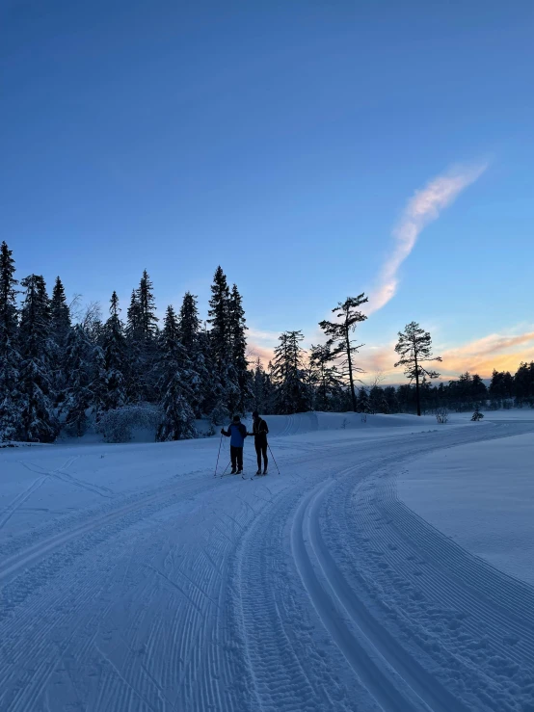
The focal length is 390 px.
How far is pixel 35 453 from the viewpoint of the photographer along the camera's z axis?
18.4 metres

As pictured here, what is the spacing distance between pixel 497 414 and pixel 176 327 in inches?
1429

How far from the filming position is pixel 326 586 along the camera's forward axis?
3961mm

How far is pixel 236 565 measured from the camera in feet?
15.4

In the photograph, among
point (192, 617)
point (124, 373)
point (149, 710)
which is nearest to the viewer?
point (149, 710)

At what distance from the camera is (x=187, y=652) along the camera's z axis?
3002mm

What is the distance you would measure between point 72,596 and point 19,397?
103 ft

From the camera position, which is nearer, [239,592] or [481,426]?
[239,592]

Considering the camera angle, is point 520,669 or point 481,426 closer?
point 520,669

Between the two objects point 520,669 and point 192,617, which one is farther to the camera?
point 192,617

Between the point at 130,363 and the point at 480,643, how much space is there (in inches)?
1539

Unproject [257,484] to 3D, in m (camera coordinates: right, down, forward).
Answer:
(-0.24, 3.33, 10.26)

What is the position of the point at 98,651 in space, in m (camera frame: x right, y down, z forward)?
(-1.30, 2.29, 3.05)

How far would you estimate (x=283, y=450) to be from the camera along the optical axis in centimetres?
1841

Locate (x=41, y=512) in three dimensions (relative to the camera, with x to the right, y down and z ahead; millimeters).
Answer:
(-4551, 3157, 7977)

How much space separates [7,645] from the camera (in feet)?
10.6

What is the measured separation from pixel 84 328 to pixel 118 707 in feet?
129

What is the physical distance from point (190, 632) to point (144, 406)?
3111cm

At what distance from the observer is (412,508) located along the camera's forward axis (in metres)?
6.32

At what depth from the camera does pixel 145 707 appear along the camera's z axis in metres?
2.46

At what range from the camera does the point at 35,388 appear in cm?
3034

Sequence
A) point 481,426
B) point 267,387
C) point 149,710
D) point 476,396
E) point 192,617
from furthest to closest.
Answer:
1. point 476,396
2. point 267,387
3. point 481,426
4. point 192,617
5. point 149,710

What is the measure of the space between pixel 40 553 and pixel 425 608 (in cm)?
496
